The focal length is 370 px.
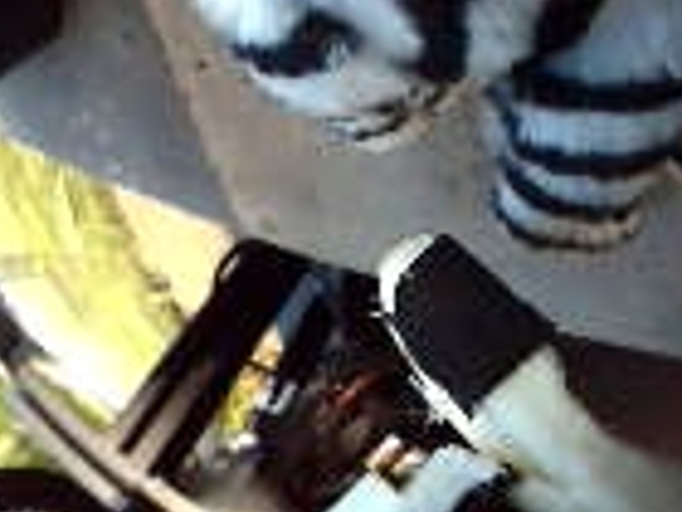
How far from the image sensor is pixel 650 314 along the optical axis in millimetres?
149

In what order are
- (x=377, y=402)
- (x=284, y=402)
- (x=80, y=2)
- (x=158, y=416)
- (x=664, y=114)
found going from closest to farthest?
(x=664, y=114) < (x=80, y=2) < (x=158, y=416) < (x=377, y=402) < (x=284, y=402)

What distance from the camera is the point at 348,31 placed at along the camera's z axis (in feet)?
0.106

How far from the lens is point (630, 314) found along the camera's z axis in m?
0.153

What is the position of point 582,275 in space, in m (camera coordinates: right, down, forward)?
(0.107, 0.012, 0.148)

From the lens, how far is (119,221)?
5.327ft

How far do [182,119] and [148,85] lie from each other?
0.084 ft

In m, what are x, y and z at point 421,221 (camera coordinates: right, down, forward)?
(0.036, -0.014, 0.161)

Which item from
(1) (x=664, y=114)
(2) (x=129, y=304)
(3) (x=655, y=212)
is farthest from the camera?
(2) (x=129, y=304)

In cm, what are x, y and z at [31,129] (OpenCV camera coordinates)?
(-28.7, -10.2, 26.5)

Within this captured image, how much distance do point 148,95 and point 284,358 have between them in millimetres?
420

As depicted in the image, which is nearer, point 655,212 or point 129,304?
point 655,212

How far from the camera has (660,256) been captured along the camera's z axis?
0.122m

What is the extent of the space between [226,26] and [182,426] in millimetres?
277

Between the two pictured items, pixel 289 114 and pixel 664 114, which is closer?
pixel 664 114

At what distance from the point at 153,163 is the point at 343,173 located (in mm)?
134

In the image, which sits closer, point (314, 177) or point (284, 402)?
point (314, 177)

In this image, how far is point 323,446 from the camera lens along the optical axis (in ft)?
1.400

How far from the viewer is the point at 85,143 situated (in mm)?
236

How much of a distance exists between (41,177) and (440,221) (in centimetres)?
245.3

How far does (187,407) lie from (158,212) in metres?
1.327

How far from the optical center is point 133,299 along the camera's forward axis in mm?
2401

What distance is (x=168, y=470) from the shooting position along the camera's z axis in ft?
0.792
